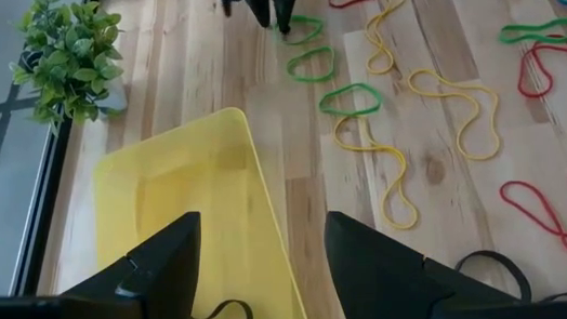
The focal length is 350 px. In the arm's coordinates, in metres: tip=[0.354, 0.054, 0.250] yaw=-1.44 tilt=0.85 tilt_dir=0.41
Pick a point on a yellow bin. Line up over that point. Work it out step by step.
Yellow bin: at (188, 171)
Spot straight below the gripper: (335, 305)
Offset right in the picture ≈ -0.158 m
Offset up in the picture ≈ 0.162 m
Picture right, in the arm's axes = (cos(yaw), sin(yaw)) = (cos(-1.44), sin(-1.44)) = (0.130, -0.991)
Picture up, in the arm's axes = (-sin(yaw), cos(yaw)) = (0.991, 0.130)
Move = offset right × picture right + offset up × picture up = -0.158 × (0.130, -0.991) + 0.162 × (0.991, 0.130) = (0.140, 0.178) m
Goal = tip + move = (0.354, 0.054) + (0.140, 0.178) = (0.494, 0.232) m
Length of the move = √(0.140² + 0.178²) = 0.226 m
Lined up already (within 0.02 m)? 0.226 ≥ 0.02, so no
